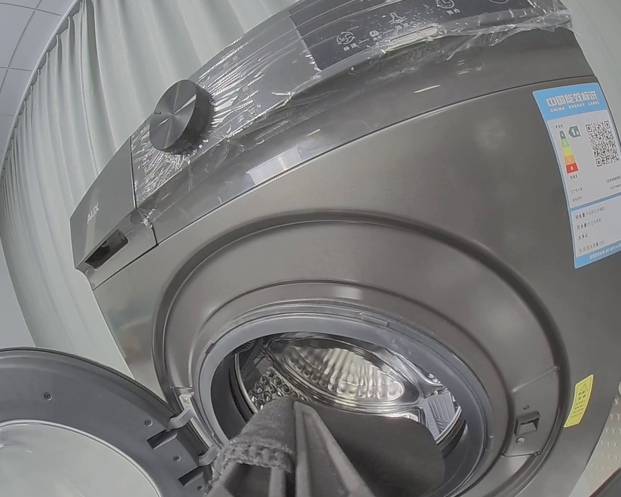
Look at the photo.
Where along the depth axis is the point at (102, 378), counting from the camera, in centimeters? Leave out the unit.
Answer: 20.6
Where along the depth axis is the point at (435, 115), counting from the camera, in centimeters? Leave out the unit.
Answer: 12.9
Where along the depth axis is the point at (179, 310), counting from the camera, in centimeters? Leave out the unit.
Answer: 23.6
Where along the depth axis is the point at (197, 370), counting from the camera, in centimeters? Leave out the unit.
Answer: 23.8
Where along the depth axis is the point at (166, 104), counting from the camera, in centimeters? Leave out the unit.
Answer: 16.9
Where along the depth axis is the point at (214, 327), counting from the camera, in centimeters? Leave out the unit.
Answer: 22.5
